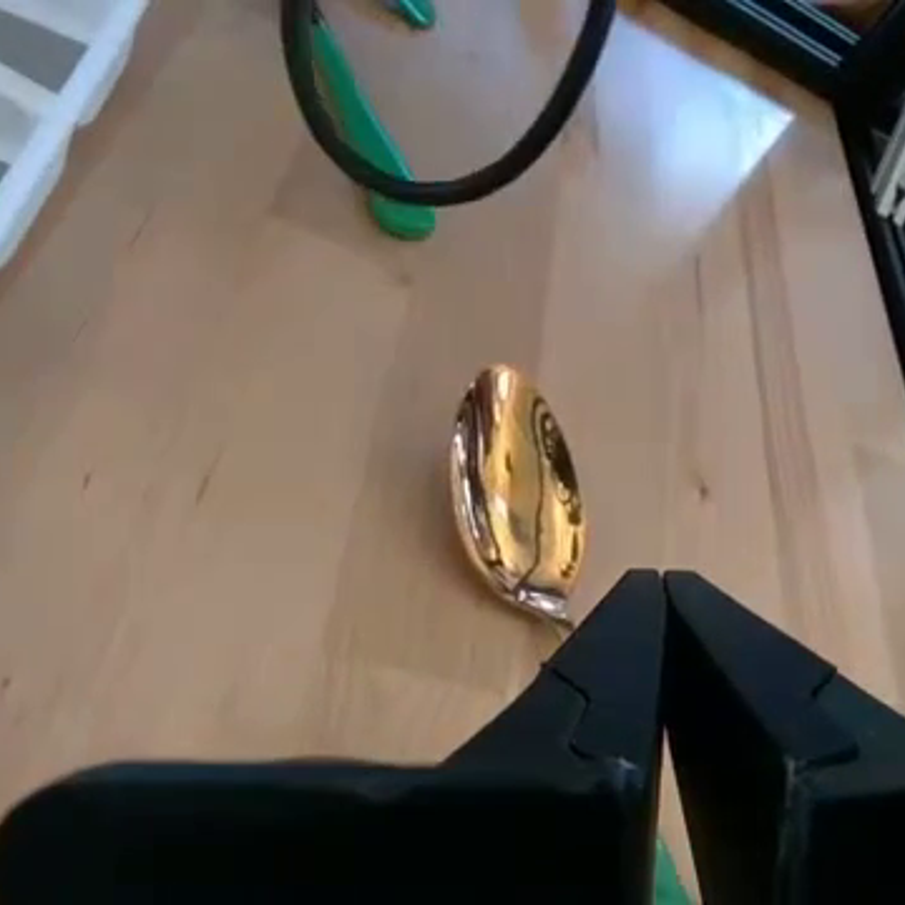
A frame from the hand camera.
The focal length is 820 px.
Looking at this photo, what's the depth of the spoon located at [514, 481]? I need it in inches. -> Close to 8.4 inches.
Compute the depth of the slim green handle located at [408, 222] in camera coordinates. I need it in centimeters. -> Somewhere near 27.1 centimeters.
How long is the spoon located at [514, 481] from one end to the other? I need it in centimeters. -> About 6.7 centimeters, I think.
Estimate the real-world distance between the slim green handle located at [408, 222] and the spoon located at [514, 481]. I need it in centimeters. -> Just about 10.9 centimeters.
